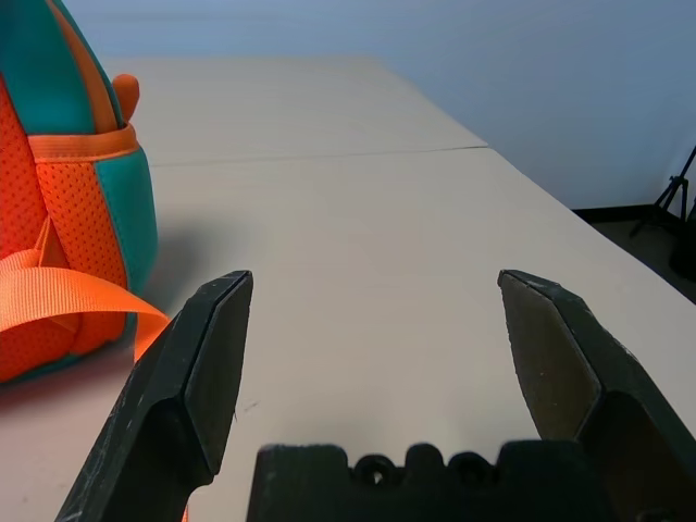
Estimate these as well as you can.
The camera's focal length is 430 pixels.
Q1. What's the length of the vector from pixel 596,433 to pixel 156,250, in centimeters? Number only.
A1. 22.4

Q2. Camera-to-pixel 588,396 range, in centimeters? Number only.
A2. 7.7

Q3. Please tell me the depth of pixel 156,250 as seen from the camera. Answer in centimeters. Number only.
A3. 23.9

